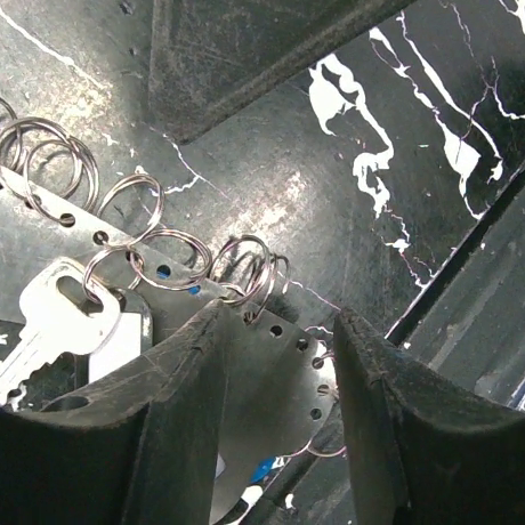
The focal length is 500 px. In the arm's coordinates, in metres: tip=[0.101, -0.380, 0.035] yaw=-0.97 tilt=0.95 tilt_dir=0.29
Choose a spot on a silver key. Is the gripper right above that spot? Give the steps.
Silver key: pixel (59, 331)
Going straight down, the gripper lands at: (258, 309)
Offset right in the image ≈ -0.061 m
Offset up in the image ≈ -0.006 m
Image right, in the arm's axes = (cos(yaw), sin(yaw)) = (cos(-0.97), sin(-0.97)) = (0.565, -0.825)
Image up, in the arm's axes = (-sin(yaw), cos(yaw)) = (0.825, 0.565)
Move = offset right × image right + offset up × image up = -0.061 × (0.565, -0.825) + (-0.006) × (0.825, 0.565) = (-0.039, 0.047) m
New position = tip + move = (0.101, -0.380) + (-0.039, 0.047) = (0.062, -0.333) m
Length of the move = √((-0.039)² + 0.047²) = 0.061 m
Lined up (within 0.02 m)? 0.061 ≥ 0.02, so no
